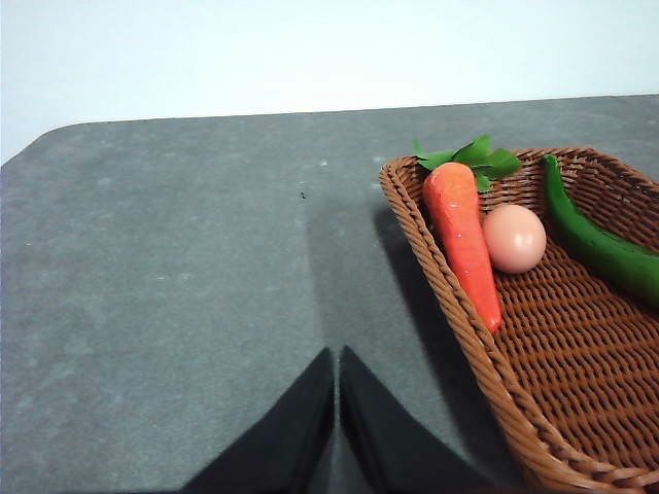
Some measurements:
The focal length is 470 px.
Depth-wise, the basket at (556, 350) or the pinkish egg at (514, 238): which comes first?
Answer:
basket
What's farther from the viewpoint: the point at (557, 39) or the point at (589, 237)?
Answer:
point at (557, 39)
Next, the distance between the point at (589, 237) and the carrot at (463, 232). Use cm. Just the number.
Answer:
9.5
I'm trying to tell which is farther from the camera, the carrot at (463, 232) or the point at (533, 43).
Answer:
point at (533, 43)
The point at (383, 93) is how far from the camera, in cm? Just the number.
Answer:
71.0
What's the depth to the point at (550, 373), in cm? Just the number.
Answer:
26.1
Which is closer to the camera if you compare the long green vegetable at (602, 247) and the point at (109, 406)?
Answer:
point at (109, 406)
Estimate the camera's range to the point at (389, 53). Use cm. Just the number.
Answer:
67.8
